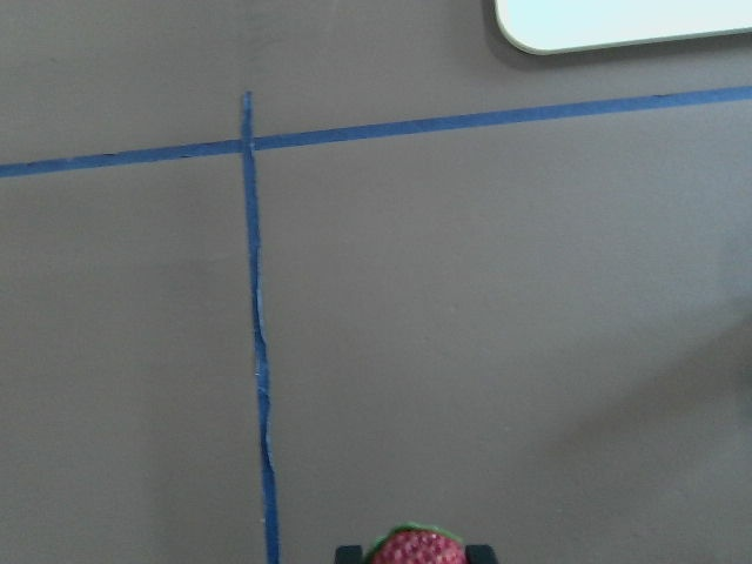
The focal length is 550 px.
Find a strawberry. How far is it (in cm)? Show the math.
Location: (414, 543)
Endpoints: (376, 543), (461, 543)
Size in pixels = 461 - 376 = 85 px
True size ≈ 2.5 cm
Distance = focal length * true size / size in pixels = 550 * 2.5 / 85 = 16.2 cm
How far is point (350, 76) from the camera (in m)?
0.388
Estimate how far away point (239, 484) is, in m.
0.376
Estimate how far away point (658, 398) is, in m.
0.372
